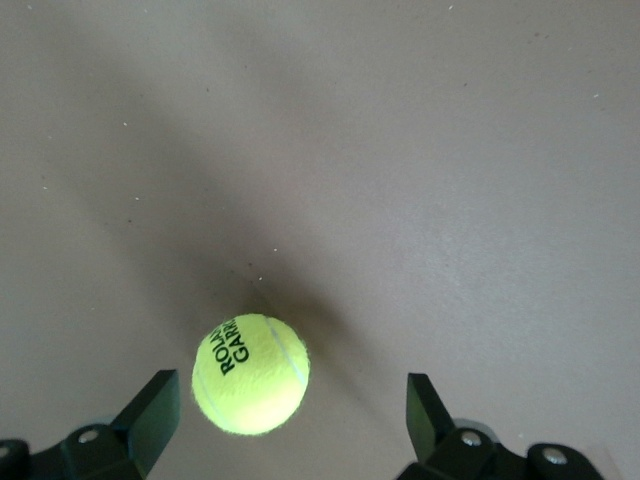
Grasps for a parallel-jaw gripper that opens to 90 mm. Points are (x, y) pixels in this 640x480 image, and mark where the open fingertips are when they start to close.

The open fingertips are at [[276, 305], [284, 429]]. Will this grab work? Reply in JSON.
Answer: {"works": true}

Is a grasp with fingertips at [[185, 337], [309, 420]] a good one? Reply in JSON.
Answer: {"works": true}

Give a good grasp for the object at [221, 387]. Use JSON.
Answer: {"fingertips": [[197, 320], [313, 415]]}

